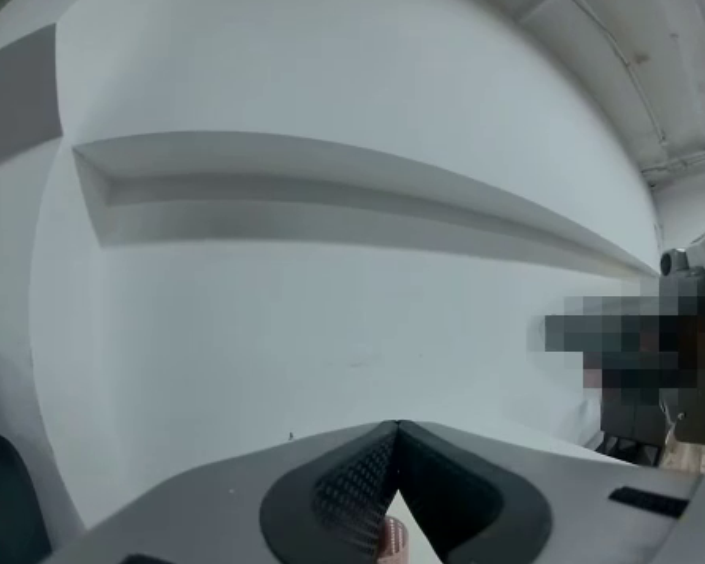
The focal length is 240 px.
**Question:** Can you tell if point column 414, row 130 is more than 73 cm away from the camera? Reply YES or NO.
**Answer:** NO

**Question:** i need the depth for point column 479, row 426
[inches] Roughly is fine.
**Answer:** 24 in

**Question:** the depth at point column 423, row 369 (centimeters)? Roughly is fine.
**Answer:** 58 cm

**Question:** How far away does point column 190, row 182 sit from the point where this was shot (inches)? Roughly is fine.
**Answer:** 19 in

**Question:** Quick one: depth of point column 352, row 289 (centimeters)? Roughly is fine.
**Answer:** 56 cm

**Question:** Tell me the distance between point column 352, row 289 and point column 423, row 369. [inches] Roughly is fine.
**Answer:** 11 in

